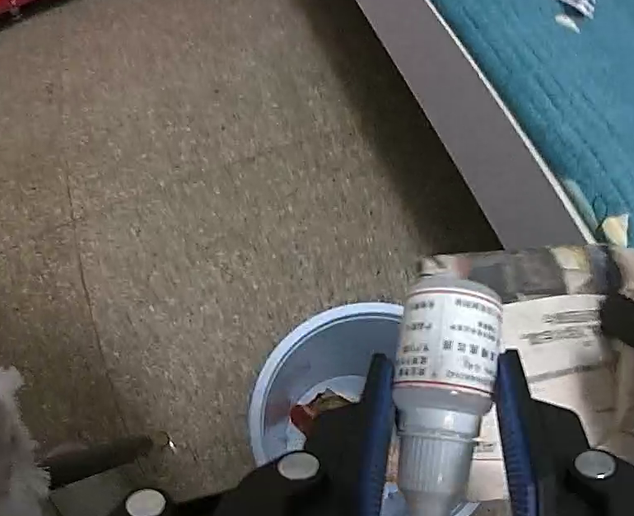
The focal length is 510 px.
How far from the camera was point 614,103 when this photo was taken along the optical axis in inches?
16.58

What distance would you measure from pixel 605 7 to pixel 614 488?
632 mm

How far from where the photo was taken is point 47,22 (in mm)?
978

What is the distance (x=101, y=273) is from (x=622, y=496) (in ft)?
2.670

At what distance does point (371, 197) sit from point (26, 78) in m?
0.786

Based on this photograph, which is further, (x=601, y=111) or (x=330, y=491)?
(x=601, y=111)

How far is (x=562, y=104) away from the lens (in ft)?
1.356

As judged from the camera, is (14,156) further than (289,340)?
Yes

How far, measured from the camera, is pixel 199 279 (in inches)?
30.55

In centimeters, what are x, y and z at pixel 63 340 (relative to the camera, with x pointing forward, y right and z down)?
(72.3, -40.7, 12.7)

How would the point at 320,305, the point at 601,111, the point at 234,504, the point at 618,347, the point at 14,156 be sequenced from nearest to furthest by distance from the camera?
the point at 234,504
the point at 618,347
the point at 601,111
the point at 320,305
the point at 14,156

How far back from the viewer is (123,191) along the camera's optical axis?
826 mm

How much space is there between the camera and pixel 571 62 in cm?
43.9

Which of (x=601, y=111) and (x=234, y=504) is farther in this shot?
(x=601, y=111)

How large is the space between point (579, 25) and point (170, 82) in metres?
0.741

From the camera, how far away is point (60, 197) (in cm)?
81.5

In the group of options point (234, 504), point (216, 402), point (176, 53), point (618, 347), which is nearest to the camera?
point (234, 504)

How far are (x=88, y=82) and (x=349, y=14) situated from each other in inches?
22.79

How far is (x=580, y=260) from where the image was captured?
21.1 centimetres

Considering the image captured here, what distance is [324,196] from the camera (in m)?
0.843

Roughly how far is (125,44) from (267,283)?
617 mm

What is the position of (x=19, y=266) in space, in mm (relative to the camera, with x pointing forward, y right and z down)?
(763, -519, 18)

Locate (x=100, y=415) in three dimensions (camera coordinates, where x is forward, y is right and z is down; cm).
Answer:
(68.4, -33.3, 22.9)
